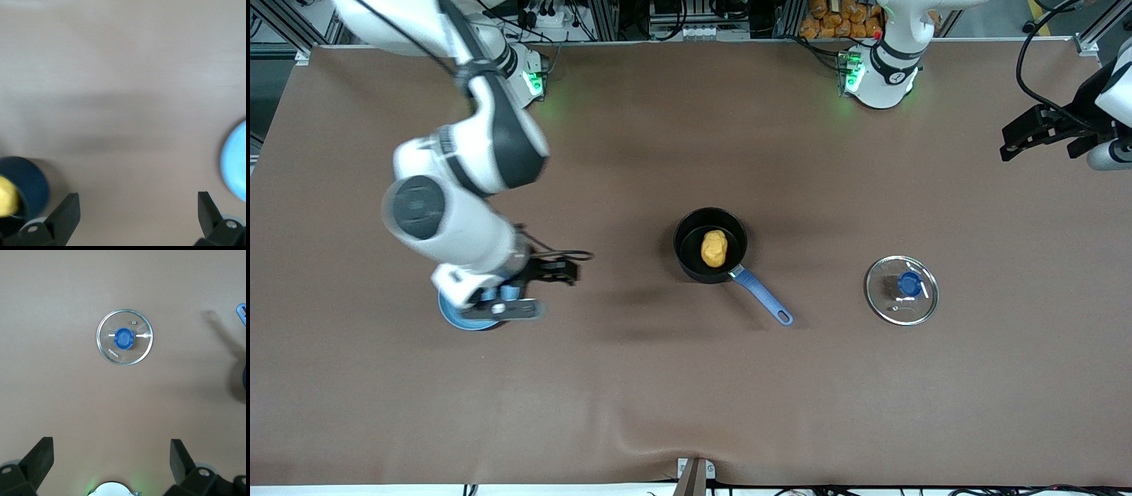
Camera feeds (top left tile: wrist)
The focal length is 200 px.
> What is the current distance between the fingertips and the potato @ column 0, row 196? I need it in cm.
about 39.8 cm
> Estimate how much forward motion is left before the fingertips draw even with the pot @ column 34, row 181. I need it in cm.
about 23.9 cm
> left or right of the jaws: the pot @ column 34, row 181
left
